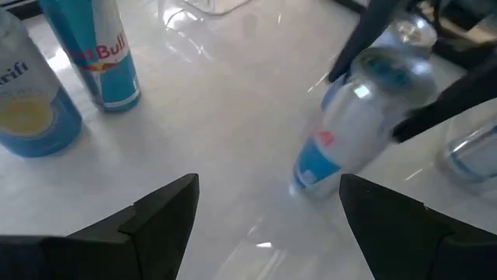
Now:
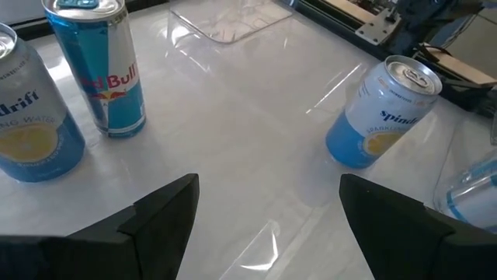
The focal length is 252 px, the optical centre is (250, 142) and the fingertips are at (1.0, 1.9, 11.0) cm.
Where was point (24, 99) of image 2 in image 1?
[14, 69]
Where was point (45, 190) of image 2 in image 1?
[44, 165]
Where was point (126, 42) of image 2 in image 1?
[111, 8]
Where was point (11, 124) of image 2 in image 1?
[4, 95]
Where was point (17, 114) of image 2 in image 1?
[9, 85]
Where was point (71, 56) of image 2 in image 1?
[57, 26]
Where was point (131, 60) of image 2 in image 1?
[118, 28]
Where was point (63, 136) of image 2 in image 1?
[58, 110]
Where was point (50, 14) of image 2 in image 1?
out of view
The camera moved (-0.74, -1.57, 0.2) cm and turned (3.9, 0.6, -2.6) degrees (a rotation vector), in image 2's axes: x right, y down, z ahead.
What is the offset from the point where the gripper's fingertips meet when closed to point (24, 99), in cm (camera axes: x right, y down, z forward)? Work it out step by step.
Match in image 1: (14, 69)
Lens distortion: small
With the camera's turn undone = (14, 69) rotated by (-3.9, -0.6, 2.6) degrees = (17, 76)
Shift in y = 76 - 99 = -23 px
Pixels from centre = 76 - 142 = -66 px
Depth = (focal length * move down - pixels from centre * move ahead) / shift = (252 * (-1.57) - (-66) * 0.2) / (-23) = (-395.64 - (-13.2)) / (-23) = -382.44 / (-23) = 16.6 cm
Right of the camera ≈ -15.1 cm
Down from the camera ≈ -2.9 cm
Offset = (right, down, depth) - fingertips = (-15.1, -2.9, 16.6) - (1.0, 1.9, 11.0) = (-16.1, -4.8, 5.6) cm
Is that point where the fingertips would close? no
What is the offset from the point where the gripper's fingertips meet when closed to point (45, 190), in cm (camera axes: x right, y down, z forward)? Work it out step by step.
Match in image 1: (44, 165)
Lens distortion: small
With the camera's turn undone = (44, 165) rotated by (-3.9, -0.6, 2.6) degrees = (37, 173)
Shift in y = 173 - 190 = -17 px
Pixels from centre = 173 - 142 = 31 px
Depth = (focal length * move down - pixels from centre * move ahead) / shift = (252 * (-1.57) - 31 * 0.2) / (-17) = (-395.64 - 6.2) / (-17) = -401.84 / (-17) = 23.6 cm
Right of the camera ≈ -19.4 cm
Down from the camera ≈ 4.5 cm
Offset = (right, down, depth) - fingertips = (-19.4, 4.5, 23.6) - (1.0, 1.9, 11.0) = (-20.4, 2.6, 12.6) cm
Is that point where the fingertips would close? no
